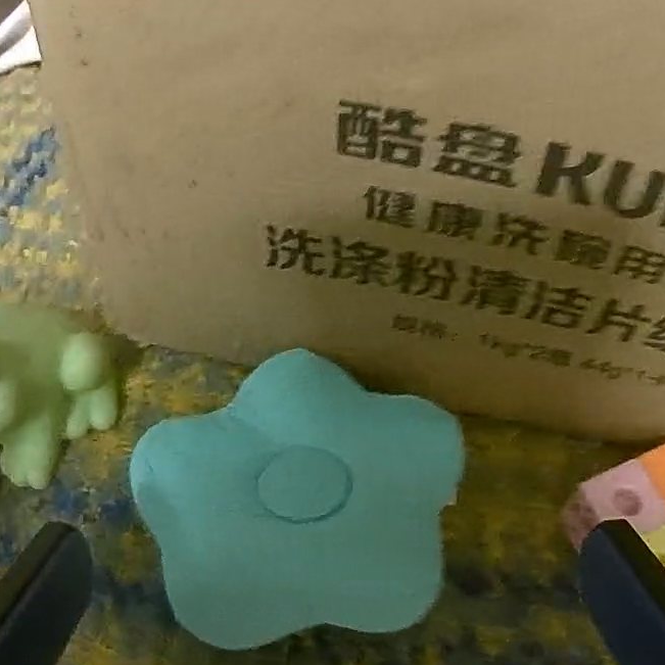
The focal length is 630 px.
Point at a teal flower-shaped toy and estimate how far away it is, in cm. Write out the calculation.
Location: (299, 490)
Opposite edges: (140, 514), (460, 477)
Apparent span = √((460 − 140)² + (514 − 477)²) = 322 px
Actual span ≈ 7.5 cm
Depth = focal length × actual span / apparent span = 630 × 7.5 / 322 = 14.7 cm
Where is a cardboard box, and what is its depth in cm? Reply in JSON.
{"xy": [479, 139], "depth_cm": 10.5}
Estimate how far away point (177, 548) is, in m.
0.132
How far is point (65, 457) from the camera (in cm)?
16.7
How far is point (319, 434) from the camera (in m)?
0.147
